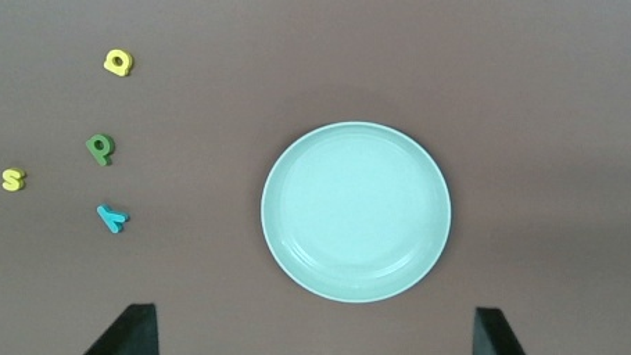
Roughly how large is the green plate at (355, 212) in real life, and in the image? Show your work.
Real size ≈ 20.0 cm
Edges: (261, 212), (451, 212)
Size in the image = 451 − 261 = 190 px
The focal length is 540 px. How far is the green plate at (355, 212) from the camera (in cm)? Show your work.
Distance = focal length × real size / size in the image = 540 × 20.0 / 190 = 56.8 cm
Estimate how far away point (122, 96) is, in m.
0.57
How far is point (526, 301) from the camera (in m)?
0.60
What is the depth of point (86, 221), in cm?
60.2
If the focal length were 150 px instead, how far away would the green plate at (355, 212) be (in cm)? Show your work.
Distance = focal length × real size / size in the image = 150 × 20.0 / 190 = 15.8 cm
